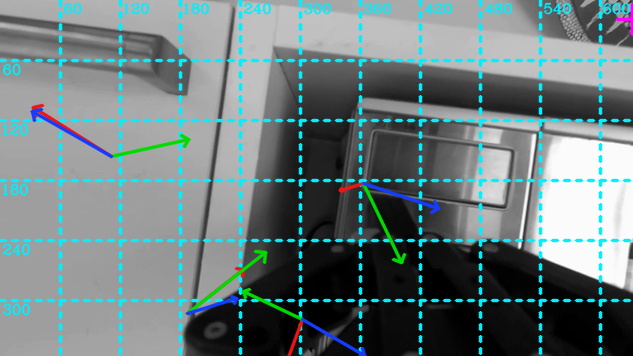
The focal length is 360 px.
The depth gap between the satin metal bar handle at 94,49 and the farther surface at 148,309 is 3.3 centimeters.
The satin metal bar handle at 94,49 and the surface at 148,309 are 11.3 centimeters apart.
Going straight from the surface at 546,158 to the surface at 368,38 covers 10.1 centimeters.
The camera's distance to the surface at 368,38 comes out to 16.1 centimeters.
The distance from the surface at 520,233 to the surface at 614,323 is 8.6 centimeters.
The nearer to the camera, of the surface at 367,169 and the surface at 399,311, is the surface at 399,311.
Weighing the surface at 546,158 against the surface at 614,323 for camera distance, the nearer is the surface at 614,323.
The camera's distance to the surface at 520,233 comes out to 17.1 centimeters.
